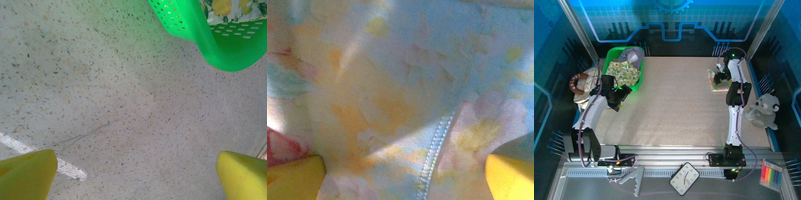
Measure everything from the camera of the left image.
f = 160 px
side shift to align with the green basket at pixel <192, 29>:
1.8 inches to the right
fingertip plane to the green basket at pixel <192, 29>:
3.0 inches
